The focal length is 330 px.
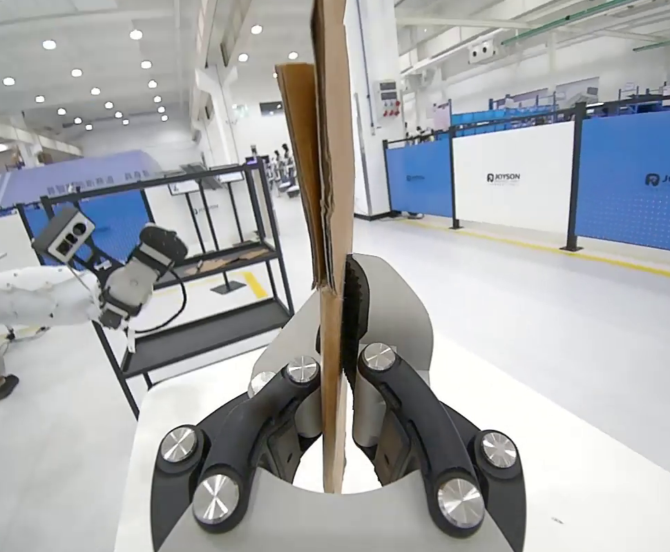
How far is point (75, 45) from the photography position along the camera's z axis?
429.4cm

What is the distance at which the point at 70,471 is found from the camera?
1.381m

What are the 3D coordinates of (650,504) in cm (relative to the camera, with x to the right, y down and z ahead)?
(32.9, 24.0, 30.7)

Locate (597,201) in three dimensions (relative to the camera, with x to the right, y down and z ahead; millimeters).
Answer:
(2102, -595, 2553)

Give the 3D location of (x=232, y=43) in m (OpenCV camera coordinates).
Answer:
(-1.598, -3.469, 5.006)

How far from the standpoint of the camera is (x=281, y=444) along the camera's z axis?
79 mm

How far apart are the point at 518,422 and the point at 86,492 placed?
1588 mm

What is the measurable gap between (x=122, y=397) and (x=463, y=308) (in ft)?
6.765

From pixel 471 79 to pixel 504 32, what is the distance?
0.742 metres

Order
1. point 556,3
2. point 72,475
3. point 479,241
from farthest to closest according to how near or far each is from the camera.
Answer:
point 556,3, point 479,241, point 72,475

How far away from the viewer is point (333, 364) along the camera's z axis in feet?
0.292

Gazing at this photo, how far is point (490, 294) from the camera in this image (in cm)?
229.4

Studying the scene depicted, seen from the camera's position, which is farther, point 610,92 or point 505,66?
point 505,66

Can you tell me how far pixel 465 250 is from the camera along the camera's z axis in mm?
3188

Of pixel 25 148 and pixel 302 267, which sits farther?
pixel 25 148

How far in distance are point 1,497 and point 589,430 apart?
6.623 feet

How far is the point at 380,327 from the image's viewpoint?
97mm

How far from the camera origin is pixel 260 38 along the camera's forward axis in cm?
517.0

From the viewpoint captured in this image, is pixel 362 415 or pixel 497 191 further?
pixel 497 191

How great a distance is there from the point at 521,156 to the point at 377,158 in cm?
188.2

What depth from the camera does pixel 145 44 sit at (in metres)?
4.717

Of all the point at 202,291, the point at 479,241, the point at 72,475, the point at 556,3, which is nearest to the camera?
the point at 72,475

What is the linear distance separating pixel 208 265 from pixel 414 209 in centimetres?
355.3
